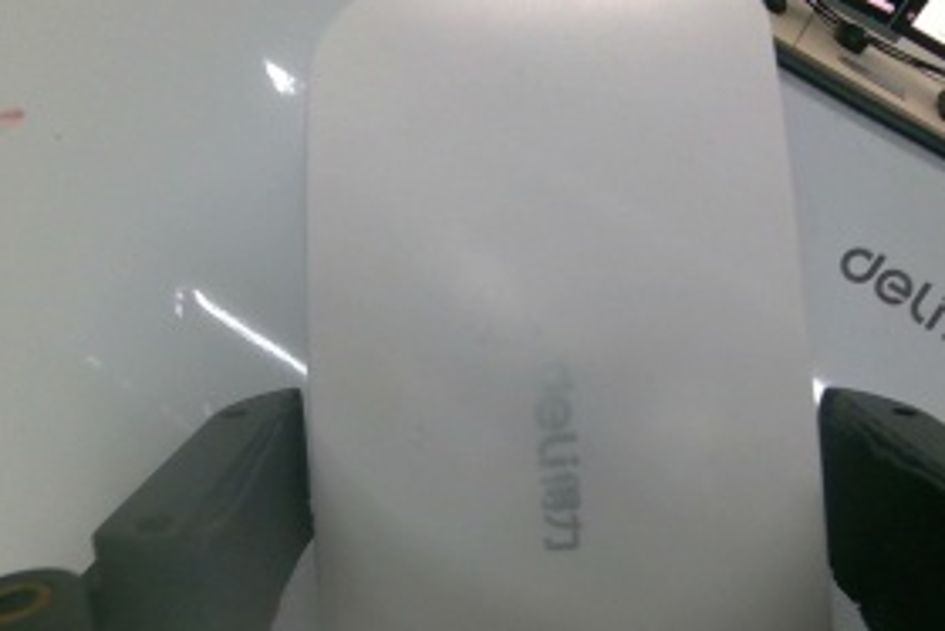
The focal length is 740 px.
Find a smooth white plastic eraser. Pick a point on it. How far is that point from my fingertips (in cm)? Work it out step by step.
Where the fingertips would meet: pixel (552, 430), depth ≈ 11.2 cm
Smooth white plastic eraser: pixel (572, 575), depth ≈ 8.1 cm
Forward = object depth - fingertip depth = 8.1 - 11.2 = -3.1 cm
Right of the fingertips ≈ 0.0 cm
Down from the fingertips ≈ 1.4 cm
Distance = √(forward² + right² + down²) = √((-3.1)² + 0.0² + 1.4²) = 3.4 cm
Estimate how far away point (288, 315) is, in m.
0.125
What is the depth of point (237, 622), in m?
0.073
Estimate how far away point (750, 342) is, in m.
0.084
